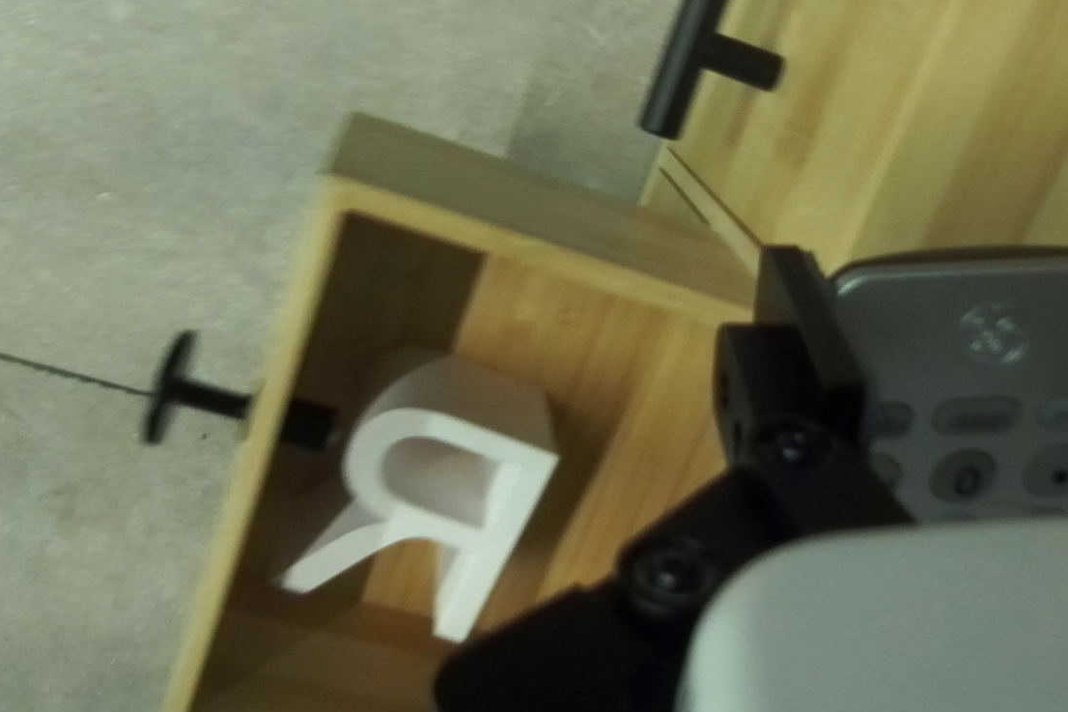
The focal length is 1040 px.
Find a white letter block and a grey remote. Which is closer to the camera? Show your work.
White letter block: pixel (506, 512), depth ≈ 27.4 cm
Grey remote: pixel (969, 425), depth ≈ 15.5 cm
Depths: 15.5 < 27.4
Closer: grey remote
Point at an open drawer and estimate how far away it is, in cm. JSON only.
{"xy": [496, 195], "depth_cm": 24.7}
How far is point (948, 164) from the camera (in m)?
0.233
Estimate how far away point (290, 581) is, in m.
0.277
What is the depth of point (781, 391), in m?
0.131
